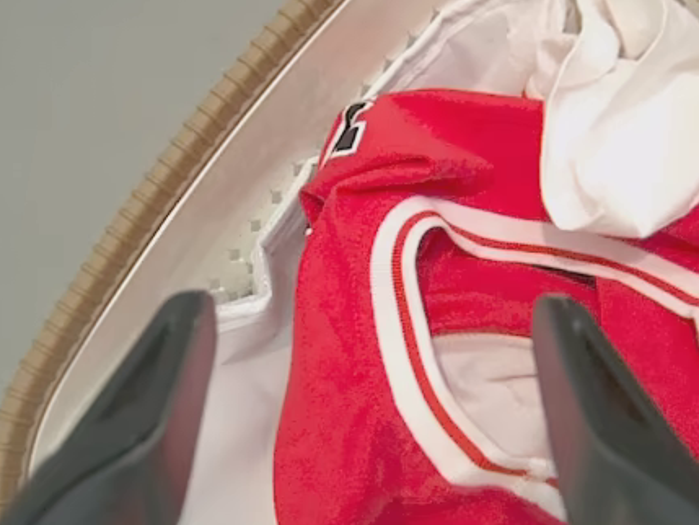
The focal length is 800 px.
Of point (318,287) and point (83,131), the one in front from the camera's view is point (318,287).
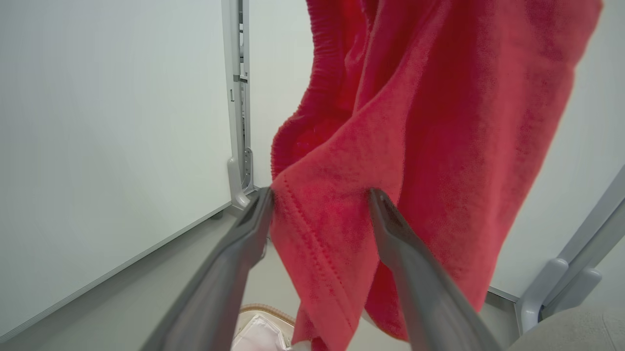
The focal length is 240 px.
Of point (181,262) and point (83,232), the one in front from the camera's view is point (83,232).
